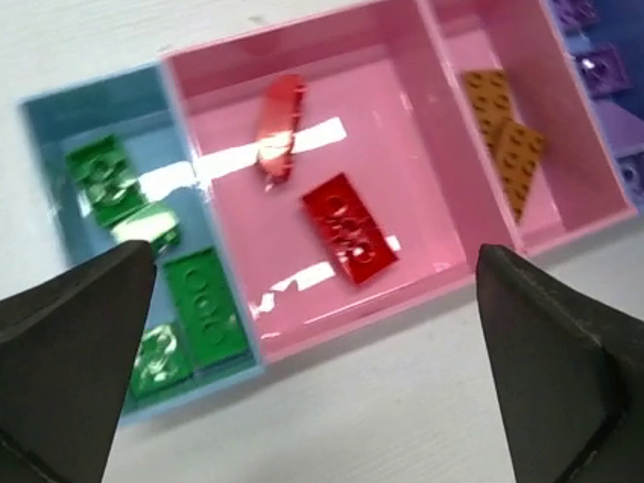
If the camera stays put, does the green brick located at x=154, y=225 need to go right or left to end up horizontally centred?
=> right
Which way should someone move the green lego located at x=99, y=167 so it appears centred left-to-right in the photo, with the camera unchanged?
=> right
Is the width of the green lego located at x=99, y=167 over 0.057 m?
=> no
